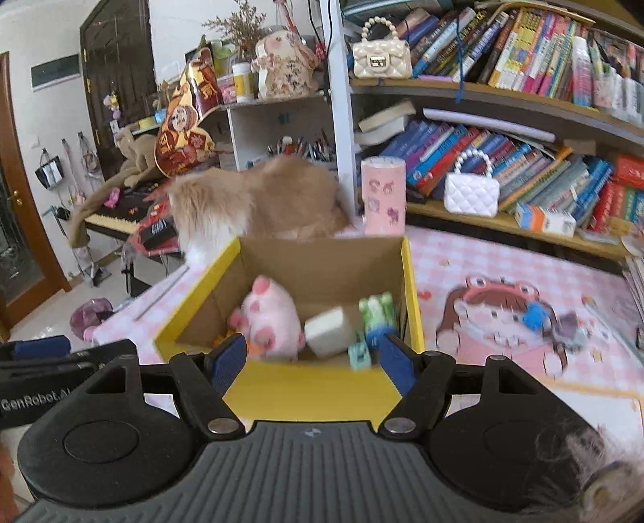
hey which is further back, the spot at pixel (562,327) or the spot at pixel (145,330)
The spot at pixel (145,330).
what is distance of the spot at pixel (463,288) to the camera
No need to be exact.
45 centimeters.
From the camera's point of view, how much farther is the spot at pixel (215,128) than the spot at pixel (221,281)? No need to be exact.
56 centimeters.
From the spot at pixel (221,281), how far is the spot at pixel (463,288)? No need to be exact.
38 centimeters.
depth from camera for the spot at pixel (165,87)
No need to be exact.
115 centimeters.
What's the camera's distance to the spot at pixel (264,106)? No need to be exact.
94 centimeters.
